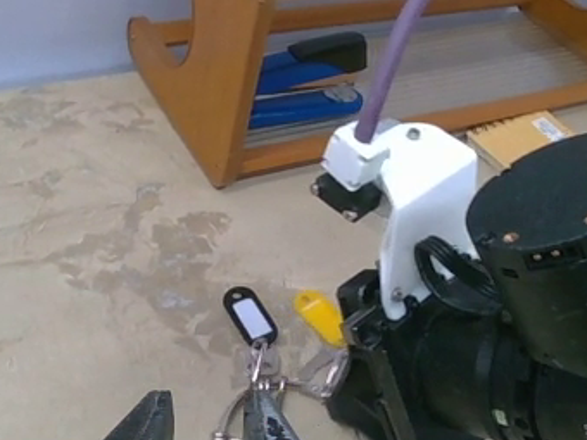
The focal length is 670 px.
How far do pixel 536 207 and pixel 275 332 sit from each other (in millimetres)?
241

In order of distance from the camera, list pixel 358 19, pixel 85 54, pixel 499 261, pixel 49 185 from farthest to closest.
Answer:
pixel 358 19
pixel 85 54
pixel 49 185
pixel 499 261

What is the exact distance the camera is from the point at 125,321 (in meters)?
0.403

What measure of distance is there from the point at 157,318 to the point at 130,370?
0.137 feet

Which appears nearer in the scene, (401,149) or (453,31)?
(401,149)

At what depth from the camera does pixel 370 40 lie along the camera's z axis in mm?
703

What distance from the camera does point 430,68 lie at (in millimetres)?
694

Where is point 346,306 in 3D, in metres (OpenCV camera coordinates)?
(0.023, 0.039, 0.303)

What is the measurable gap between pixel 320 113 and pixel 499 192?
1.213 feet

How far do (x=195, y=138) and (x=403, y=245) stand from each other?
270 millimetres

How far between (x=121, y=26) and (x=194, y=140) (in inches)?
5.79

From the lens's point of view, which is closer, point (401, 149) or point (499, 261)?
point (499, 261)

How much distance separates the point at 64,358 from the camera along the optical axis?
37.6 centimetres

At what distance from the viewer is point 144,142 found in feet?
1.718

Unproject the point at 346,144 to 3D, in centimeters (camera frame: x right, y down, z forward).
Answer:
(2.0, -3.0, 27.6)

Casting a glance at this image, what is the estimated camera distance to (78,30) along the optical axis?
572 millimetres

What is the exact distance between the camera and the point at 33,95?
53.4cm

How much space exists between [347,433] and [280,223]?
0.554 feet

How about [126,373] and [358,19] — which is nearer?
[126,373]

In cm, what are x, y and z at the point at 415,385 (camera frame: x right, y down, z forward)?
(5.3, 7.2, 29.0)

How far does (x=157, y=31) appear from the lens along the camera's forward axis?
0.561 metres

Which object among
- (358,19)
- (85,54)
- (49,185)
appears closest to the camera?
(49,185)

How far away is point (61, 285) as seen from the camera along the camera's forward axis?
412 millimetres
